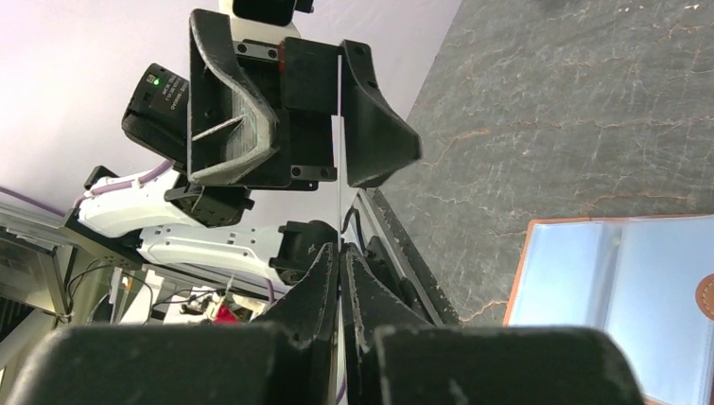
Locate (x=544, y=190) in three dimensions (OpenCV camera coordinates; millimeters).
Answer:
(154, -10, 340)

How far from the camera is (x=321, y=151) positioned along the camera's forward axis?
27.5cm

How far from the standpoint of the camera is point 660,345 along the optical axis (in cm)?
20.6

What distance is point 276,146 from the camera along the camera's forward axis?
173 mm

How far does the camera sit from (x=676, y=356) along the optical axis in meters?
0.20

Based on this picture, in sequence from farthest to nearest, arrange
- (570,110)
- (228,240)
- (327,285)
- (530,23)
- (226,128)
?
(228,240) → (530,23) → (570,110) → (226,128) → (327,285)

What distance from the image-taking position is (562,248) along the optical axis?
28.9 cm

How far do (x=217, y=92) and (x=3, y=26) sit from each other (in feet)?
2.22

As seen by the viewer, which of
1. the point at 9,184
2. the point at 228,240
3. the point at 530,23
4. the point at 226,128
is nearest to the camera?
the point at 226,128

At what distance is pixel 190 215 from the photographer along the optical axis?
1.280 feet

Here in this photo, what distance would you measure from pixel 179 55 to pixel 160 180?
0.38 m

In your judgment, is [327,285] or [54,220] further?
[54,220]

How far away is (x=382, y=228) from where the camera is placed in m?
0.66

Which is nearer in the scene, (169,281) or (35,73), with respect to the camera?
(35,73)

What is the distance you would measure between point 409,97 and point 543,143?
430 millimetres

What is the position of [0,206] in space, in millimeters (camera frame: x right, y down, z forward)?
(-639, 8, 704)

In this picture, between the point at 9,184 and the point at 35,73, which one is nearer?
the point at 35,73

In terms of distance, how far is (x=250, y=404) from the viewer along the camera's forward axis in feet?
0.10

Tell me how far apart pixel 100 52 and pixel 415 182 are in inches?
22.38

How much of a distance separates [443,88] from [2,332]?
15.050ft

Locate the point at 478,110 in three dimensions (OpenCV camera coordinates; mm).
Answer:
(145, -111, 494)

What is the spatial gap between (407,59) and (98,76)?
0.54m

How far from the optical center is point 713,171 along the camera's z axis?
0.22 metres
